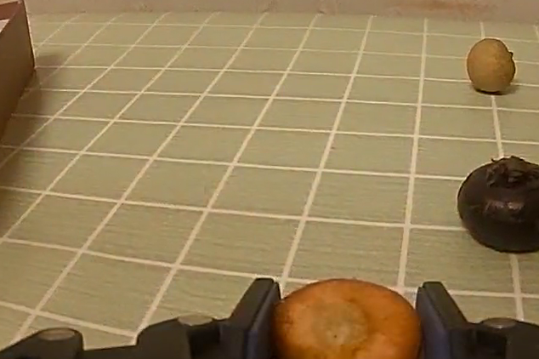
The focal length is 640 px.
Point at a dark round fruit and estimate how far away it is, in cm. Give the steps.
Location: (512, 204)
Edges: (513, 156), (513, 253)
Size in pixels = 253 - 156 = 97 px
Actual size ≈ 3.4 cm
Depth = focal length × actual size / size in pixels = 640 × 3.4 / 97 = 22.4 cm
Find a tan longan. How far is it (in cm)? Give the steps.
Location: (490, 66)
Edges: (488, 37), (493, 95)
Size in pixels = √((493 - 488)² + (95 - 37)²) = 58 px
Actual size ≈ 3.0 cm
Depth = focal length × actual size / size in pixels = 640 × 3.0 / 58 = 33.1 cm
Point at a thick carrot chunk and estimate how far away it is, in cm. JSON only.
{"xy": [348, 356], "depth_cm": 12.4}
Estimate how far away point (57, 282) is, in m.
0.19
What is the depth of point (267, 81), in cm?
34.1
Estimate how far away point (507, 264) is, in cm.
20.4
